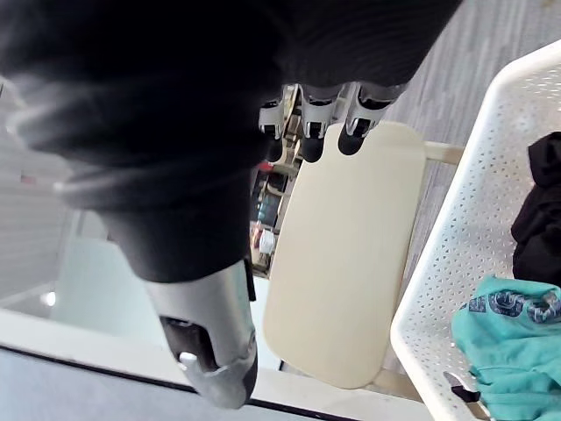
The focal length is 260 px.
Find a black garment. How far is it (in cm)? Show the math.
Location: (540, 211)
Edges: (536, 142), (536, 281)
Size in pixels = 281 - 142 = 139 px
Actual size ≈ 15.3 cm
Distance = focal length * actual size / size in pixels = 260 * 15.3 / 139 = 28.6 cm
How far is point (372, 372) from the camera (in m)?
0.36
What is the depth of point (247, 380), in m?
0.08
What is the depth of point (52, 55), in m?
0.04
